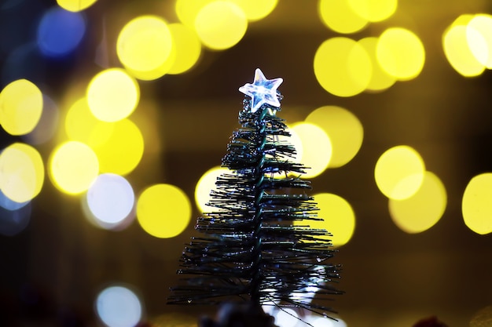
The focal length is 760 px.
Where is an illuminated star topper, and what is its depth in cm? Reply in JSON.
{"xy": [262, 91], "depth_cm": 32.7}
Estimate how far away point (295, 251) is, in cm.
32.2
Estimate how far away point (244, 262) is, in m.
0.321
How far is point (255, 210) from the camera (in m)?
0.323
